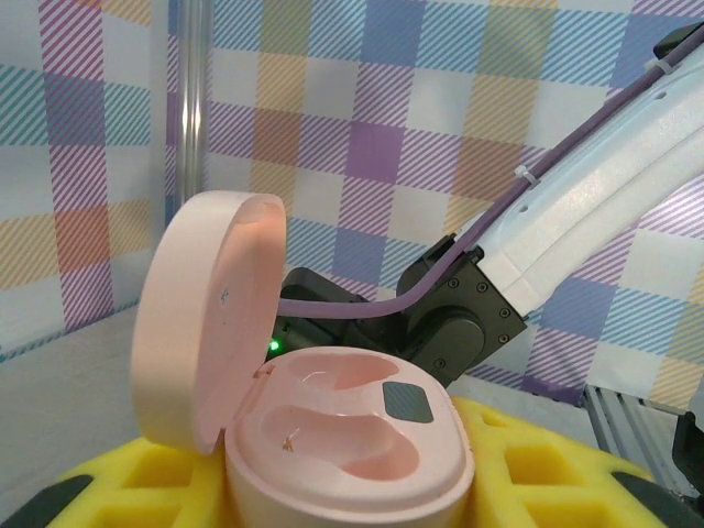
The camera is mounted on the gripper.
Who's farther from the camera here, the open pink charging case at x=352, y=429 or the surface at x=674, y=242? the surface at x=674, y=242
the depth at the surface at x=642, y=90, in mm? 256 millimetres
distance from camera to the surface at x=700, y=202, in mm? 568 millimetres
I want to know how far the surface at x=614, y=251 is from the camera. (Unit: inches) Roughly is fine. 24 inches
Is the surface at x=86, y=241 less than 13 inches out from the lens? no
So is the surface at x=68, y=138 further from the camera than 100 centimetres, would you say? no
